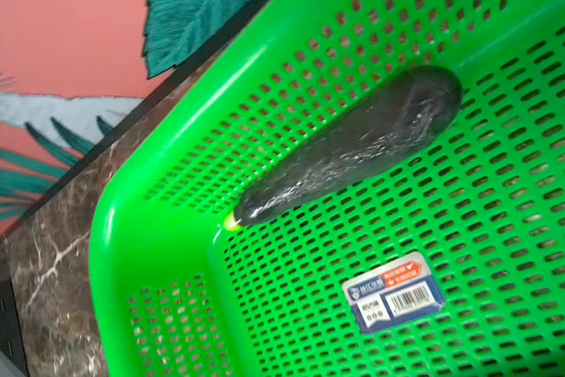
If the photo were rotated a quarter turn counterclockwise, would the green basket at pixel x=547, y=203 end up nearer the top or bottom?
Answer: top
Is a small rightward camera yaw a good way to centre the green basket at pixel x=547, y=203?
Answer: yes
